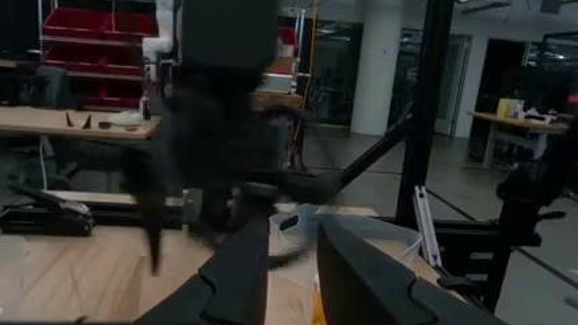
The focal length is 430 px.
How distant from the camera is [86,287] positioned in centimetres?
52.5

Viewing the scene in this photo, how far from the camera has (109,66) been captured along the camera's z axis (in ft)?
11.156

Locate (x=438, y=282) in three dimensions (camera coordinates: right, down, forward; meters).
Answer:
(0.226, 0.183, 0.664)

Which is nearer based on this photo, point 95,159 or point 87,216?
point 95,159

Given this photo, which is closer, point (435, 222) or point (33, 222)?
point (33, 222)

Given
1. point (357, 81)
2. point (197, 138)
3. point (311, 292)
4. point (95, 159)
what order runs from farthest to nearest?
1. point (357, 81)
2. point (311, 292)
3. point (95, 159)
4. point (197, 138)

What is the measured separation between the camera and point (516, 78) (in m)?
5.167

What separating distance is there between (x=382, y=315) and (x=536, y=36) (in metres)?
6.037

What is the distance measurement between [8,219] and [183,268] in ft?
1.014

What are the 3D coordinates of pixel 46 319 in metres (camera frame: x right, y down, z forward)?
(-0.269, 0.174, 0.452)

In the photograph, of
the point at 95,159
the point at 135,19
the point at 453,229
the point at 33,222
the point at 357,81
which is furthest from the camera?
the point at 357,81

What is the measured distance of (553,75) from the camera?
4.983 meters

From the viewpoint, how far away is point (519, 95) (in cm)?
510.7

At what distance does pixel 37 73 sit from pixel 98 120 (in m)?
1.099

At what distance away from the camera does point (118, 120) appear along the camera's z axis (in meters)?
2.190

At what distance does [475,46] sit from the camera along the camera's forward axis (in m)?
5.168

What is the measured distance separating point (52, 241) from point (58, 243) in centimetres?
1.7

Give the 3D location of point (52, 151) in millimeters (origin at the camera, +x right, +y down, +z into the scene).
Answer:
(-1839, -87, 3191)

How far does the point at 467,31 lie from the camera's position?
5.151 m

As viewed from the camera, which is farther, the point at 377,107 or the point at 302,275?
the point at 377,107

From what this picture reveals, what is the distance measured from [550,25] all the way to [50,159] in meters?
5.476

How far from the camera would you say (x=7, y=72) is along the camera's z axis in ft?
9.836

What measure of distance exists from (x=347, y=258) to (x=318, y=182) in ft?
0.750
